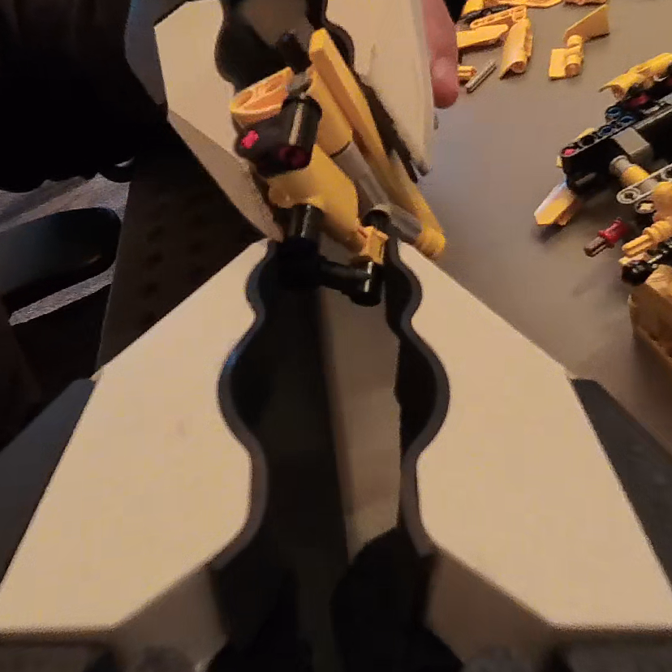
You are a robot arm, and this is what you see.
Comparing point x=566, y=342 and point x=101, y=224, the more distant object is point x=101, y=224.
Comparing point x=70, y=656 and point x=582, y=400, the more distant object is point x=582, y=400.
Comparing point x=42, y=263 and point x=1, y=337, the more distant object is point x=42, y=263.
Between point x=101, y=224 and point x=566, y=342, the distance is 367 millimeters.
